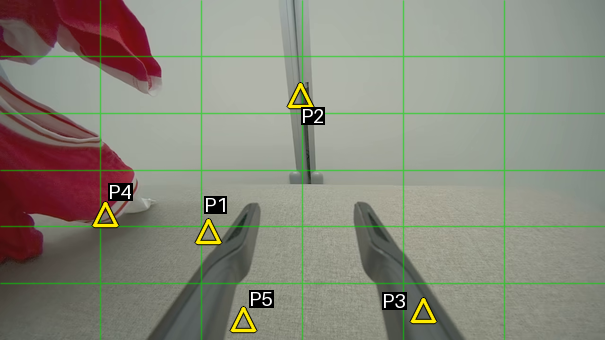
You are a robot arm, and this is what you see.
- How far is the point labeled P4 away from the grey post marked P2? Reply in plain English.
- I get 51.0 cm.
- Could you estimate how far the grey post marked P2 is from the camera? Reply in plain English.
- Approximately 64.4 cm.
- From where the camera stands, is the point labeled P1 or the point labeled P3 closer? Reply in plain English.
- I'd say the point labeled P3.
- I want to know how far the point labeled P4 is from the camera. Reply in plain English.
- Close to 27.4 cm.
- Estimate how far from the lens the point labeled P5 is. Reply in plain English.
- 19.0 cm from the camera.
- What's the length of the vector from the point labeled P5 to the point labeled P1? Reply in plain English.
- Around 13.9 cm, point to point.
